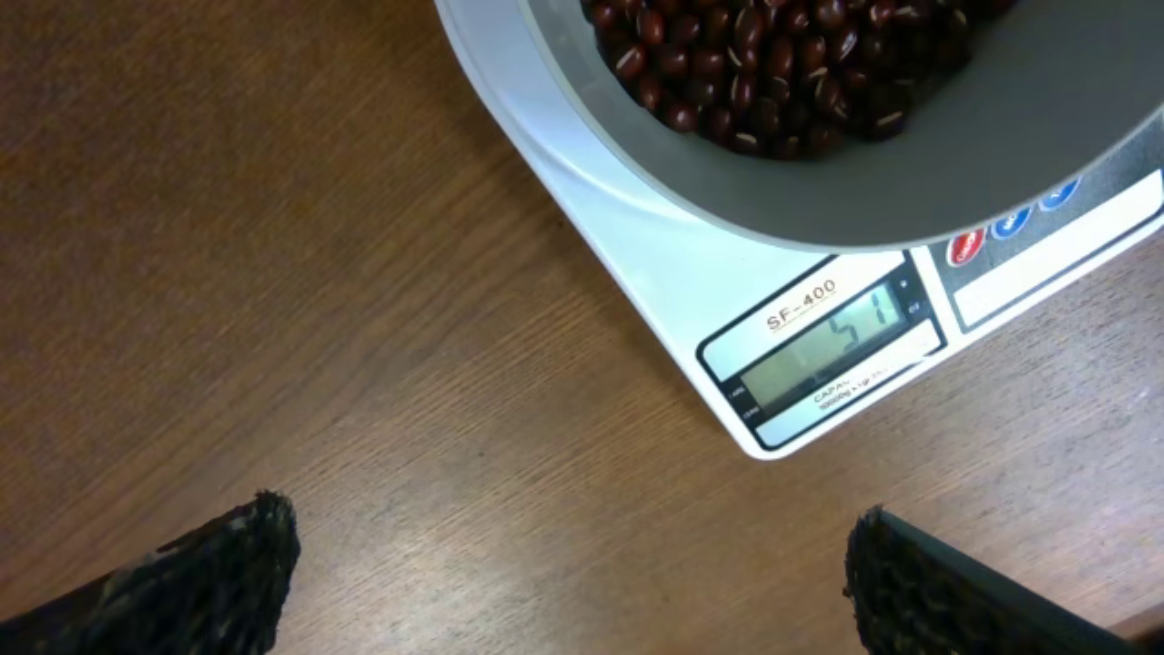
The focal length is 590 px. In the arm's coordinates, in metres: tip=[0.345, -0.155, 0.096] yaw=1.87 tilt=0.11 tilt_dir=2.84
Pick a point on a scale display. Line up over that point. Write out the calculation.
Scale display: pixel (866, 317)
Where the gripper would land: (562, 315)
Gap right in the picture ≈ 0.093 m
Gap up in the picture ≈ 0.006 m
Picture right, in the arm's axes = (cos(yaw), sin(yaw)) = (cos(1.87), sin(1.87)) = (-0.295, 0.956)
Picture up, in the arm's axes = (-sin(yaw), cos(yaw)) = (-0.956, -0.295)
Move = gap right · picture right + gap up · picture up = 0.093 · (-0.295, 0.956) + 0.006 · (-0.956, -0.295) = (-0.033, 0.087) m
New position = tip + move = (0.345, -0.155) + (-0.033, 0.087) = (0.312, -0.068) m
Distance to move = √((-0.033)² + 0.087²) = 0.093 m
Lined up before the move (within 0.02 m)? 0.093 ≥ 0.02, so no
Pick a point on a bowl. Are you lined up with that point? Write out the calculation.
Bowl: pixel (1057, 91)
Where the gripper would land: (562, 315)
Gap right in the picture ≈ 0.088 m
Gap up in the picture ≈ 0.069 m
Picture right, in the arm's axes = (cos(yaw), sin(yaw)) = (cos(1.87), sin(1.87)) = (-0.295, 0.956)
Picture up, in the arm's axes = (-sin(yaw), cos(yaw)) = (-0.956, -0.295)
Move = gap right · picture right + gap up · picture up = 0.088 · (-0.295, 0.956) + 0.069 · (-0.956, -0.295) = (-0.092, 0.064) m
New position = tip + move = (0.345, -0.155) + (-0.092, 0.064) = (0.253, -0.091) m
Distance to move = √((-0.092)² + 0.064²) = 0.112 m
Lined up (within 0.02 m)? 0.112 ≥ 0.02, so no
